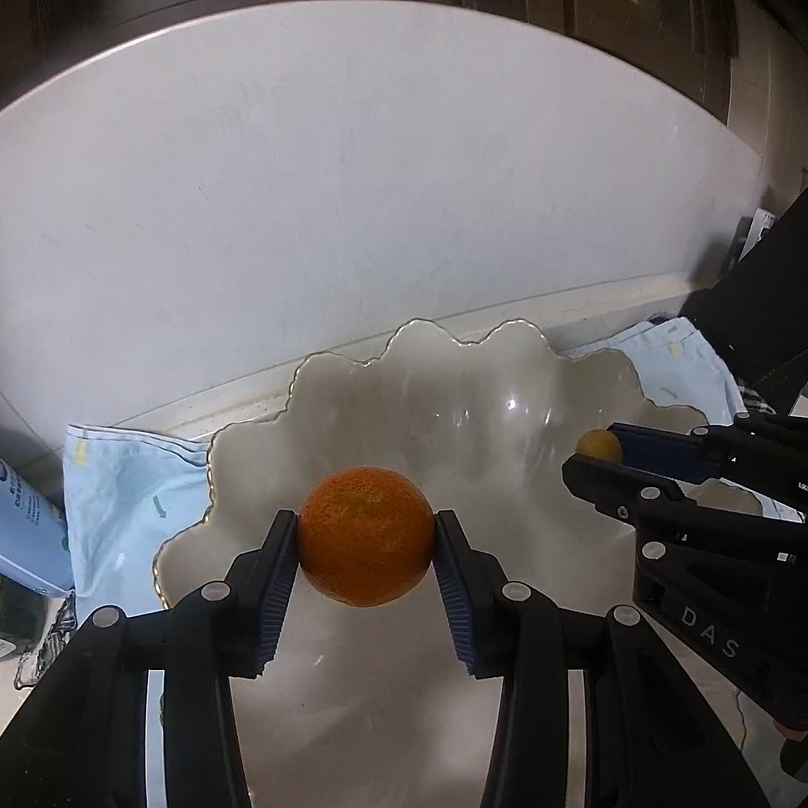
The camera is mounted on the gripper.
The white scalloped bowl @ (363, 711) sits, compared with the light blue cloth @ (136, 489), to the right in the photo.
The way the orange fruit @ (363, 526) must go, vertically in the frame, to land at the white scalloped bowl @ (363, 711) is down.
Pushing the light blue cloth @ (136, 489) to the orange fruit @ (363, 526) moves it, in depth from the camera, closer
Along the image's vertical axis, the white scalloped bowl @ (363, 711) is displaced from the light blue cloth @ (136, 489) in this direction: down.
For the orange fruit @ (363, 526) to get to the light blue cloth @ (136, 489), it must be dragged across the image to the left.
